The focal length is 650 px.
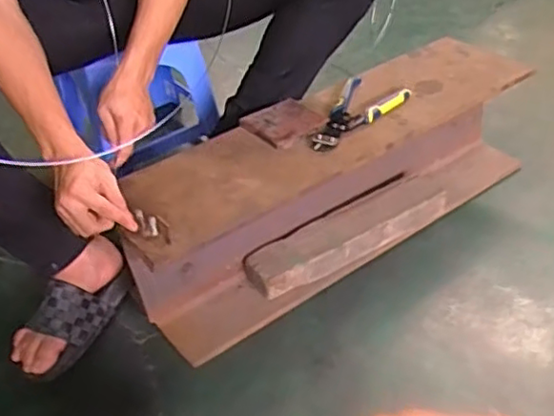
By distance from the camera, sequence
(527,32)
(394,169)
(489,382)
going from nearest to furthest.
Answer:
(489,382), (394,169), (527,32)

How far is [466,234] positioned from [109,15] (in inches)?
25.93

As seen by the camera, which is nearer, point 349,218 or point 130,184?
point 130,184

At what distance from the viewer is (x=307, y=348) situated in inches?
34.92

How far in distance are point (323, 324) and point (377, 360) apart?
9.9cm

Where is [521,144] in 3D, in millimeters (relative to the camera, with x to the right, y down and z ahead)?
(480, -125, 1252)

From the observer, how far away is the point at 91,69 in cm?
115.7

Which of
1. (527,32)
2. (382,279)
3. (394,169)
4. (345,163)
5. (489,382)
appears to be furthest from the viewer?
(527,32)

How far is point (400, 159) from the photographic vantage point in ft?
3.768

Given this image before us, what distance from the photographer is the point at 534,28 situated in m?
1.682

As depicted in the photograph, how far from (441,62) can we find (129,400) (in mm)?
751

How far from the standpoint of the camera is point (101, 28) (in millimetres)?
983

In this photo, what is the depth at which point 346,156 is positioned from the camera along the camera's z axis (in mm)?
924

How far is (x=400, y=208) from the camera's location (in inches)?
40.65

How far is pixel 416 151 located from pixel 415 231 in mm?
167

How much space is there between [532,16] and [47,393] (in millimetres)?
1542

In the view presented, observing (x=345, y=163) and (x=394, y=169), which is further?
(x=394, y=169)

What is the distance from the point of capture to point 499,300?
0.941 metres

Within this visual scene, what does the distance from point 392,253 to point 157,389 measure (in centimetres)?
42.8

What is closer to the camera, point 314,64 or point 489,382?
point 489,382

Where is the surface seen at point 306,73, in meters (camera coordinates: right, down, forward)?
(0.048, -0.216, 1.042)

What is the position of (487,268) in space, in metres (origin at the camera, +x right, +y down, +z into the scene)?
(0.325, 0.093, 0.983)

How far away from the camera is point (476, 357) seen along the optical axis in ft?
2.832
